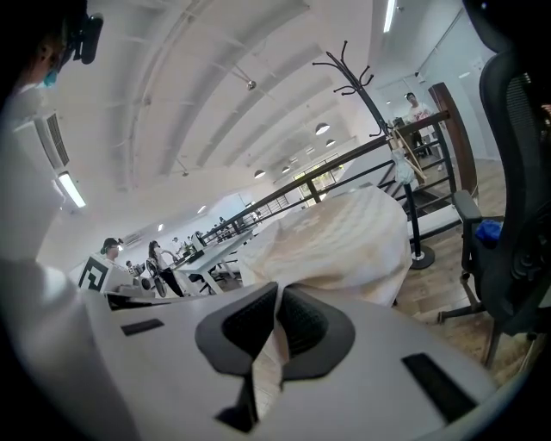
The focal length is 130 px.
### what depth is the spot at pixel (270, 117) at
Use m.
3.806

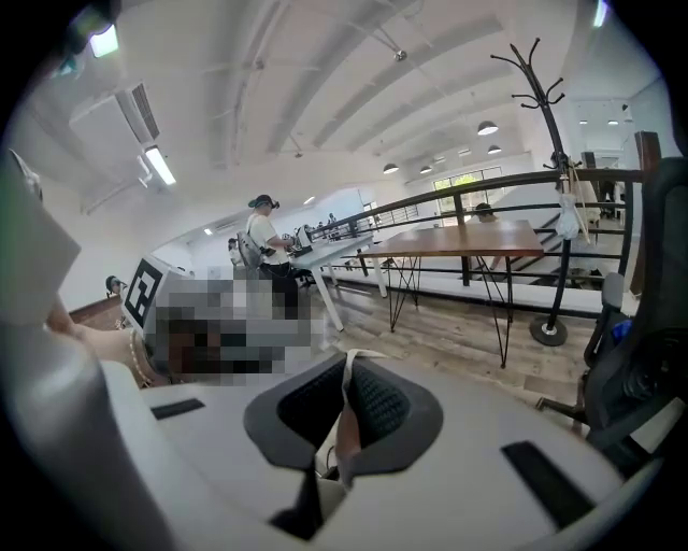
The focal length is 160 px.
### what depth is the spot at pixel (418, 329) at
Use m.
1.260

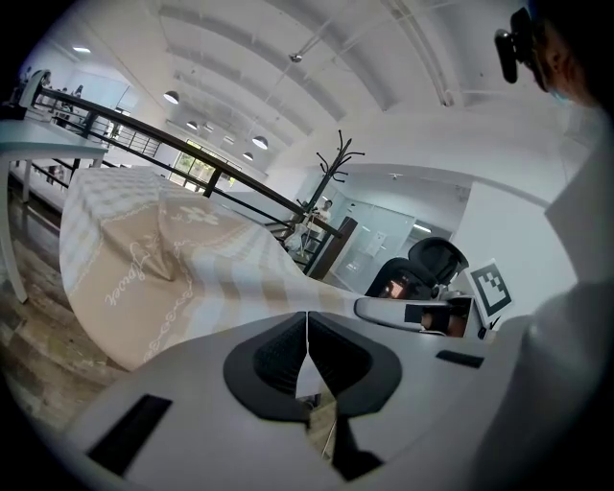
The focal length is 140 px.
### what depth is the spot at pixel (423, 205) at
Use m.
2.776

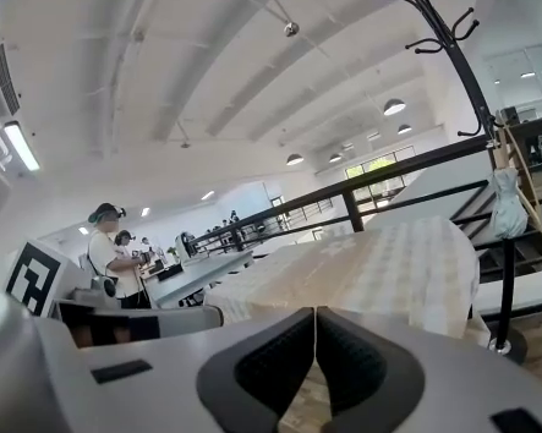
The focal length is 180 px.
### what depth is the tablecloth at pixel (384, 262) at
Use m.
0.457

